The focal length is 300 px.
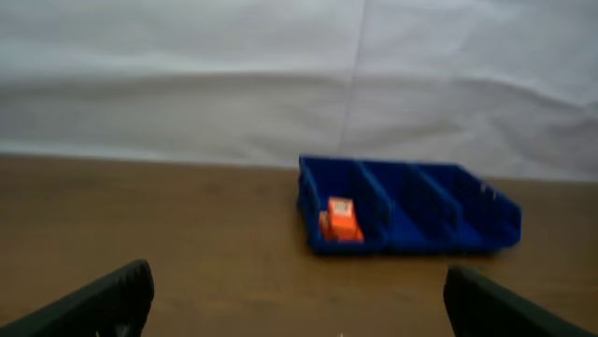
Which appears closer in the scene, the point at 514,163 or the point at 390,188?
the point at 390,188

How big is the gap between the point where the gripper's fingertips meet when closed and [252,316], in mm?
244

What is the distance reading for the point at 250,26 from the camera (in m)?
0.524

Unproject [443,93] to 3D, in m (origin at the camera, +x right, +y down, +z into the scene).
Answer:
(0.309, -0.156, 0.616)

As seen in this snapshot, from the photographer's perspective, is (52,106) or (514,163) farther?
(514,163)

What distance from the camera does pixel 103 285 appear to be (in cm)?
7.9

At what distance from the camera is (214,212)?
0.466 m

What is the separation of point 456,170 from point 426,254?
0.610 ft

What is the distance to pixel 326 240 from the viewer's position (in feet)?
1.259

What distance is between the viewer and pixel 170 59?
1.746 feet

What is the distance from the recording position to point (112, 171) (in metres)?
0.541

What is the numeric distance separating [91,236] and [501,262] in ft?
1.853

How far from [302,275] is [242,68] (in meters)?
0.376

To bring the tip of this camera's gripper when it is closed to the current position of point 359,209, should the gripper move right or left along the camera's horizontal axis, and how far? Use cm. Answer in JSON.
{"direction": "right", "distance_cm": 10.4}

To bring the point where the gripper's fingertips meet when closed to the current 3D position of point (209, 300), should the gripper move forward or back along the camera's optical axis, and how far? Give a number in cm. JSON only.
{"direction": "forward", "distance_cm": 22.2}

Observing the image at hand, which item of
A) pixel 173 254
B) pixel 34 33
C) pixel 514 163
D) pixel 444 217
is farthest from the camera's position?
pixel 514 163

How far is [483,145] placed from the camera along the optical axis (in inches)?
26.87

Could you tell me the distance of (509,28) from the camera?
578 mm

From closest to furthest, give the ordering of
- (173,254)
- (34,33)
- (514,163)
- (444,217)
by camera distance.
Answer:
(173,254)
(444,217)
(34,33)
(514,163)

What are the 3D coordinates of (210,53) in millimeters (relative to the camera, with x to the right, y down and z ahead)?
(-145, -205, 535)

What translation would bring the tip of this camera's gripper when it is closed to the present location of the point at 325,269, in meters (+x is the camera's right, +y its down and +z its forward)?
(0.042, 0.090, 0.287)

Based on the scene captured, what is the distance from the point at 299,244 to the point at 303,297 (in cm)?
9.1

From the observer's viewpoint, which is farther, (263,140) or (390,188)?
(263,140)

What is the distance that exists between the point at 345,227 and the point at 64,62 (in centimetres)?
54.2

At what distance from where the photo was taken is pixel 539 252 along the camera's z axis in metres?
0.468

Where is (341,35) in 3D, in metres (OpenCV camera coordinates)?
(0.089, -0.242, 0.544)

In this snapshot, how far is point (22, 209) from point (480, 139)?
0.847 metres
